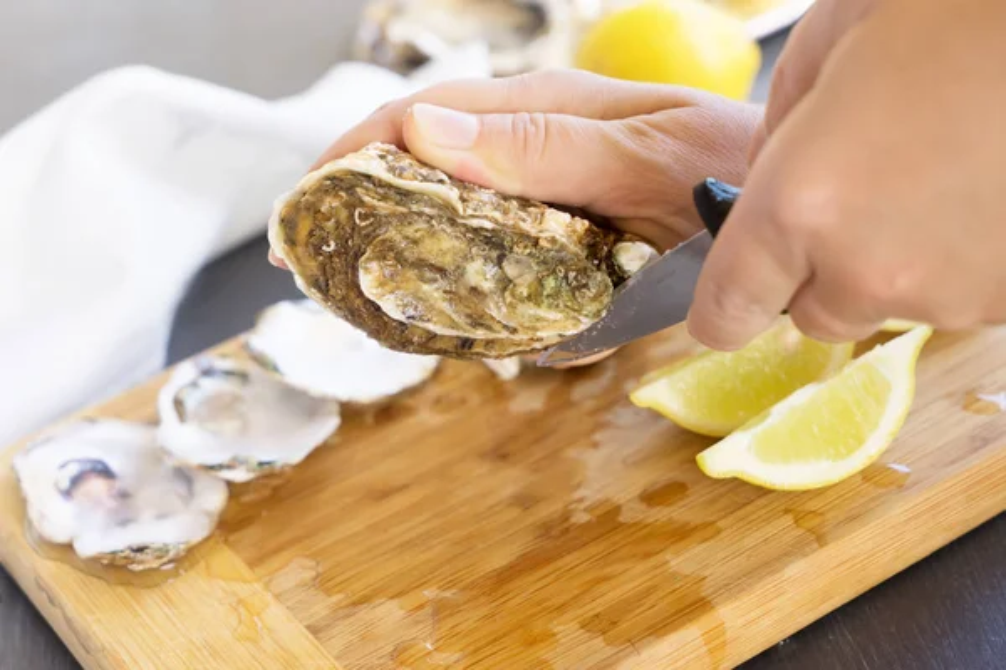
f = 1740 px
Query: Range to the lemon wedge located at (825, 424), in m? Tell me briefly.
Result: Depth: 0.460 m.
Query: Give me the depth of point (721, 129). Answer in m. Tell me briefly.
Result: About 0.466 m.
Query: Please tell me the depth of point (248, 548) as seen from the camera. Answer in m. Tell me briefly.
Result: 0.468 m from the camera.
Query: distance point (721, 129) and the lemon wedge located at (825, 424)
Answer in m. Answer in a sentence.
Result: It comes to 0.084 m.
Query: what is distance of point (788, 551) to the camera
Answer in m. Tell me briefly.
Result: Estimated at 0.435 m.
